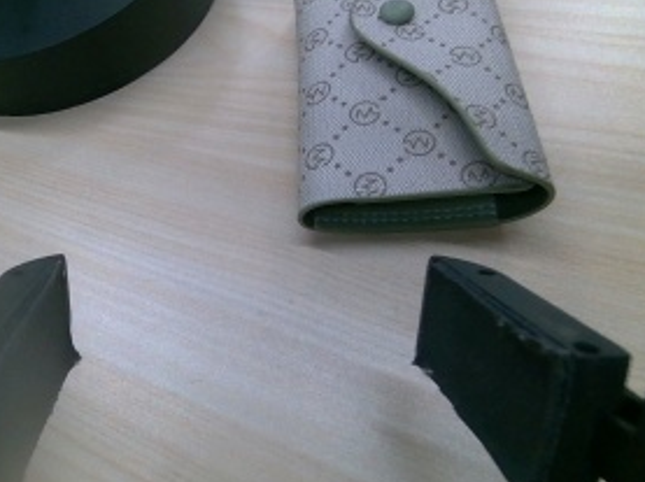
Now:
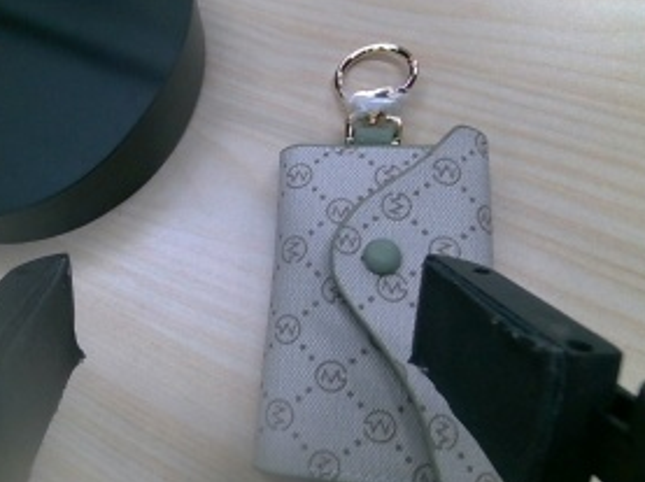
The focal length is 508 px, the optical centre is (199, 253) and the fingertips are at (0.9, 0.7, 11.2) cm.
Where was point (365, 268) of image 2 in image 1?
[383, 23]
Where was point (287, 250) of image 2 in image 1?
[310, 41]
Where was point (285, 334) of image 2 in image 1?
[316, 97]
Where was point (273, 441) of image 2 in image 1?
[316, 178]
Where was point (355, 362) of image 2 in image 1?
[385, 98]
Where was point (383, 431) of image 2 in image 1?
[423, 146]
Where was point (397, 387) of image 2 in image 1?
[429, 111]
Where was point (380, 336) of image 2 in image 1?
[406, 60]
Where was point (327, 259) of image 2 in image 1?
[347, 30]
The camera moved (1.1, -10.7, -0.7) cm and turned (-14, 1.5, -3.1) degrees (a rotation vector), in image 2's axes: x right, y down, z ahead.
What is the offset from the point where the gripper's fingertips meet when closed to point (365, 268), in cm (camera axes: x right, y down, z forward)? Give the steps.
Match in image 1: (383, 23)
Lens distortion: small
With the camera's turn undone = (383, 23) rotated by (14, -1.5, 3.1) degrees = (413, -133)
Disparity in y = -133 - 268 = -401 px
Pixels from centre = -133 - 253 = -386 px
Depth = (focal length × move down - pixels from centre × move ahead) / disparity = (508 × (-10.7) - (-386) × (-0.7)) / (-401) = (-5435.6 - 270.2) / (-401) = -5705.8 / (-401) = 14.2 cm
Right of the camera = (x - centre x) × depth / focal length = (365 - 199) × 14.2 / 508 = 4.6 cm
Down from the camera = (y - centre y) × depth / focal length = (268 - 253) × 14.2 / 508 = 0.4 cm
Offset = (right, down, depth) - fingertips = (4.6, 0.4, 14.2) - (0.9, 0.7, 11.2) = (3.7, -0.3, 3.0) cm
Between the fingers? no
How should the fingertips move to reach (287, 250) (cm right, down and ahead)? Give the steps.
Match in image 1: (310, 41)
Lens distortion: small
With the camera's turn undone = (310, 41) rotated by (14, -1.5, 3.1) degrees = (328, -116)
Disparity in y = -116 - 250 = -366 px
Pixels from centre = -116 - 253 = -369 px
Depth = (focal length × move down - pixels from centre × move ahead) / disparity = (508 × (-10.7) - (-369) × (-0.7)) / (-366) = (-5435.6 - 258.3) / (-366) = -5693.9 / (-366) = 15.6 cm
Right of the camera = (x - centre x) × depth / focal length = (287 - 199) × 15.6 / 508 = 2.7 cm
Down from the camera = (y - centre y) × depth / focal length = (250 - 253) × 15.6 / 508 = -0.1 cm
Offset = (right, down, depth) - fingertips = (2.7, -0.1, 15.6) - (0.9, 0.7, 11.2) = (1.8, -0.8, 4.4) cm
Between the fingers? no
